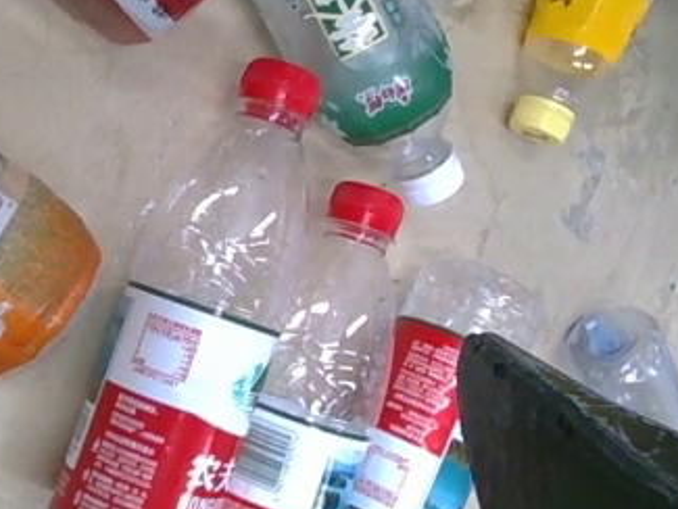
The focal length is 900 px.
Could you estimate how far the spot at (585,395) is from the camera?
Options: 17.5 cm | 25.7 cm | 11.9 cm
11.9 cm
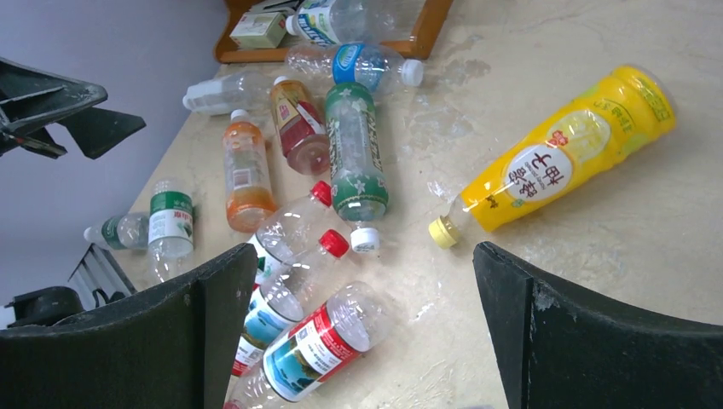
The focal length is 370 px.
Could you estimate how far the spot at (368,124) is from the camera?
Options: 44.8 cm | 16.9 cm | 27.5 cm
44.8 cm
